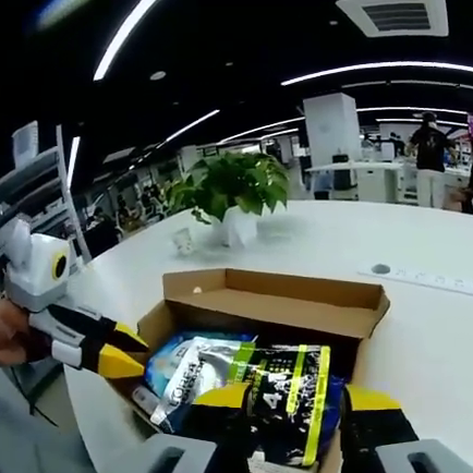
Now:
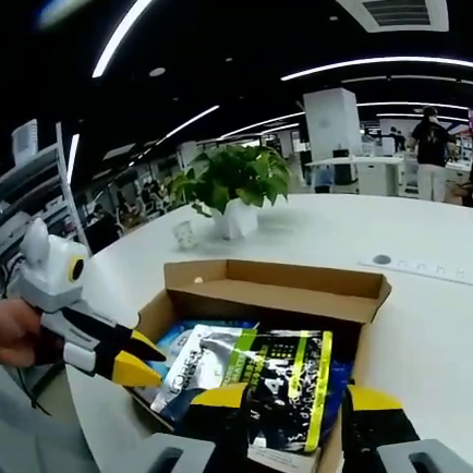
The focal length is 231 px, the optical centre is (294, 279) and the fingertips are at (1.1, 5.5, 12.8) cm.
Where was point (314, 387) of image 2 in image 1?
[312, 402]
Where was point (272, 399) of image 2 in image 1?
[270, 413]
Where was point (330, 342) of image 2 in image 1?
[328, 357]
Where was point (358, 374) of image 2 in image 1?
[356, 385]
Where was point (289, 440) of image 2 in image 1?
[287, 455]
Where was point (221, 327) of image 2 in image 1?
[220, 340]
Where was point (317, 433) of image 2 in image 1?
[315, 447]
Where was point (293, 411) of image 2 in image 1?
[291, 425]
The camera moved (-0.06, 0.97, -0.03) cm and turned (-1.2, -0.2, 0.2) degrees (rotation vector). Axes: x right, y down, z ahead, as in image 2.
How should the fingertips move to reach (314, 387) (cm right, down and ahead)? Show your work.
Match in image 1: (312, 402)
Lens distortion: too large to triangulate
Depth by eye ≈ 17.0 cm
Right of the camera ≈ 1.6 cm
Down from the camera ≈ 8.7 cm
From the fingertips = (right, down, depth) - fingertips = (1.6, 8.7, 17.0) - (1.1, 5.5, 12.8) = (0.5, 3.2, 4.2) cm
Is that point where the fingertips would close? no
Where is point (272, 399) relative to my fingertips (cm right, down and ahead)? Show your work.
Match in image 1: (270, 413)
Lens distortion: too large to triangulate
Depth by eye ≈ 16.6 cm
Right of the camera ≈ -1.8 cm
Down from the camera ≈ 9.6 cm
From the fingertips = (right, down, depth) - fingertips = (-1.8, 9.6, 16.6) - (1.1, 5.5, 12.8) = (-2.9, 4.1, 3.8) cm
Is that point where the fingertips would close? no
